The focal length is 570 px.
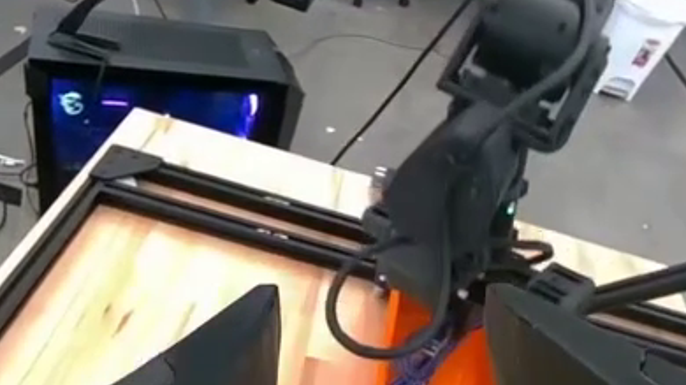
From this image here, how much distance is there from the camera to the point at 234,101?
1.261 m

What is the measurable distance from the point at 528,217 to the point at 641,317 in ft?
5.797

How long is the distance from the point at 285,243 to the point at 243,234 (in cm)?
4.6

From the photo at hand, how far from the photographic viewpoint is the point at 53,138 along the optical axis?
1.207 metres

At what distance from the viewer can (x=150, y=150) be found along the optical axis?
68.5 centimetres

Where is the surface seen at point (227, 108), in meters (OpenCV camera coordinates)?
(-0.256, -0.186, 1.268)

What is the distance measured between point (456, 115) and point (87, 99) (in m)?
1.038

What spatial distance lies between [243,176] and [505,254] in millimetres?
372

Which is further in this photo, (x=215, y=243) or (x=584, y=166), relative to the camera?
(x=584, y=166)

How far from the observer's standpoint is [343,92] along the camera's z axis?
9.182ft

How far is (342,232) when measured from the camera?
2.133ft

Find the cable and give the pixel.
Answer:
[419,368]

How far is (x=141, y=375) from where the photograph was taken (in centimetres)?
6.8

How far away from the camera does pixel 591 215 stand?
253.1 centimetres

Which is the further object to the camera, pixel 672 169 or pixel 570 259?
pixel 672 169

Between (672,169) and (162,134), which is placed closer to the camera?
(162,134)

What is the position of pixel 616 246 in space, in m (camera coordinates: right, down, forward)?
(1.153, 0.231, 2.401)

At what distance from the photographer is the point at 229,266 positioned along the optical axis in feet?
1.909
